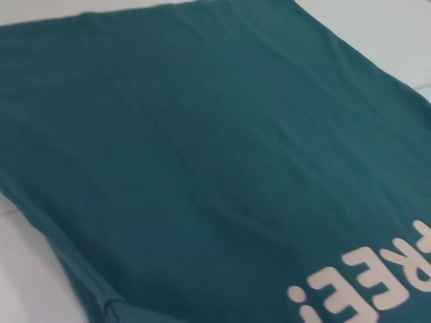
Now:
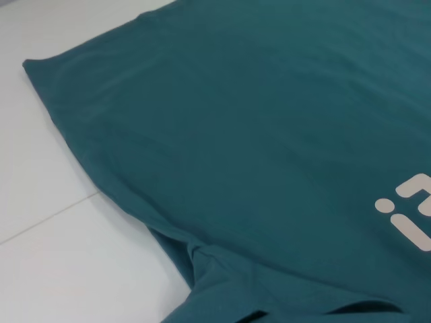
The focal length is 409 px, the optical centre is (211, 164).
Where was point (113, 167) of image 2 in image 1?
[21, 187]
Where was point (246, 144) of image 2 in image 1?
[176, 195]
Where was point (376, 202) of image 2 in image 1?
[289, 288]
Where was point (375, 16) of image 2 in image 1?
[310, 94]
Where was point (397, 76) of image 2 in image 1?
[322, 161]
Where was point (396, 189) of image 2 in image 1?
[308, 279]
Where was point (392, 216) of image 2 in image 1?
[301, 306]
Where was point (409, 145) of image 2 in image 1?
[324, 235]
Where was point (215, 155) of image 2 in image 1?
[142, 200]
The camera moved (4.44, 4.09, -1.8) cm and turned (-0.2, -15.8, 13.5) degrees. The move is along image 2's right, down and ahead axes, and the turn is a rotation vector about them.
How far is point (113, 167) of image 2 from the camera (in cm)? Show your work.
Same point in image 1: (21, 187)
Lens distortion: small
With the camera's turn undone = (21, 187) rotated by (0.2, 15.8, -13.5) degrees = (154, 211)
Parallax in y = 211 - 167 = 44 px
Pixels from centre = 211 - 164 = 47 px
Depth = (focal length * move down - pixels from centre * move ahead) / parallax = (409 * 4.09 - 47 * (-1.8)) / 44 = (1672.81 - (-84.6)) / 44 = 1757.41 / 44 = 39.9 cm
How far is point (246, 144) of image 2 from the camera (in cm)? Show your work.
Same point in image 1: (176, 195)
Lens distortion: small
With the camera's turn undone = (176, 195) rotated by (0.2, 15.8, -13.5) degrees = (297, 188)
Parallax in x = 297 - 246 = 51 px
Pixels from centre = 297 - 211 = 86 px
Depth = (focal length * move right - pixels from centre * move ahead) / parallax = (409 * 4.44 - 86 * (-1.8)) / 51 = (1815.96 - (-154.8)) / 51 = 1970.76 / 51 = 38.6 cm
